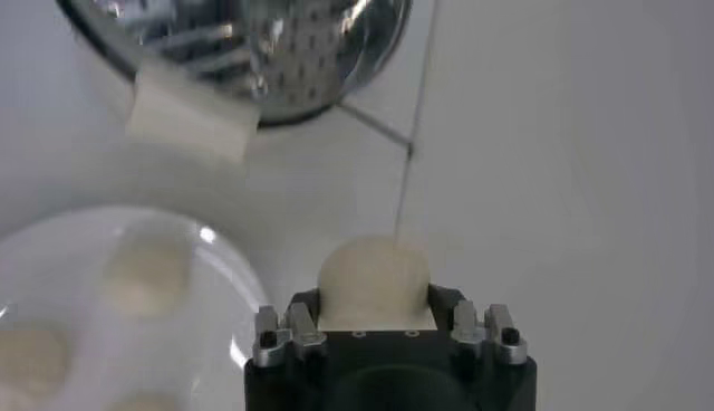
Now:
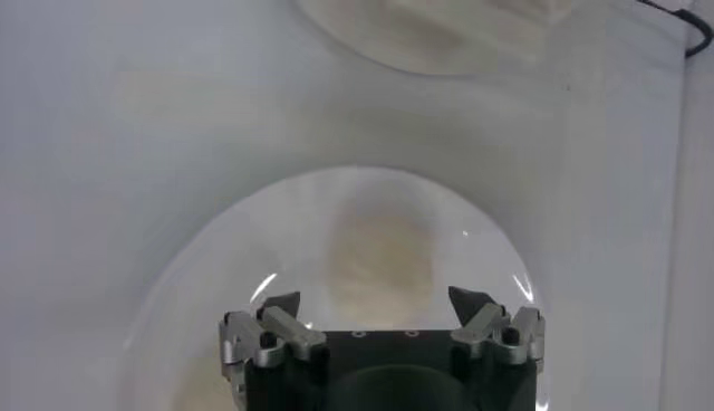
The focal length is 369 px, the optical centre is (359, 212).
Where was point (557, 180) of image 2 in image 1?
[301, 225]
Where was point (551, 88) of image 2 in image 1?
[304, 165]
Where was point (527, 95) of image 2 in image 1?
[284, 167]
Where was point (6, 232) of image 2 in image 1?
out of view
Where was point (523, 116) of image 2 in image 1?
[280, 181]
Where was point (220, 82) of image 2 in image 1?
[42, 137]
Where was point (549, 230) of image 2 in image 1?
[291, 258]
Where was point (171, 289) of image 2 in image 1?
out of view
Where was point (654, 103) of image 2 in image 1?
[380, 181]
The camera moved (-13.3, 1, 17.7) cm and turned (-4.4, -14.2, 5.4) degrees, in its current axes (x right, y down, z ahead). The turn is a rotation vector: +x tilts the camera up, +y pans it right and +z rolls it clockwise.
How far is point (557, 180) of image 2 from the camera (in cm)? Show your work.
In image 1: (301, 225)
Lens distortion: small
With the camera's turn undone = (301, 225) rotated by (4.4, 14.2, -5.4) degrees = (393, 198)
Shift in x = 393 - 557 = -164 px
Pixels from centre = 393 - 359 = 34 px
Depth = (focal length * move right - pixels from centre * move ahead) / shift = (369 * (-13.3) - 34 * 17.7) / (-164) = (-4907.7 - 601.8) / (-164) = -5509.5 / (-164) = 33.6 cm
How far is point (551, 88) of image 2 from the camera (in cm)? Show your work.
In image 1: (304, 165)
Lens distortion: small
With the camera's turn undone = (304, 165) rotated by (4.4, 14.2, -5.4) degrees = (390, 137)
Shift in x = 390 - 551 = -161 px
Pixels from centre = 390 - 359 = 31 px
Depth = (focal length * move right - pixels from centre * move ahead) / shift = (369 * (-13.3) - 31 * 17.7) / (-161) = (-4907.7 - 548.7) / (-161) = -5456.4 / (-161) = 33.9 cm
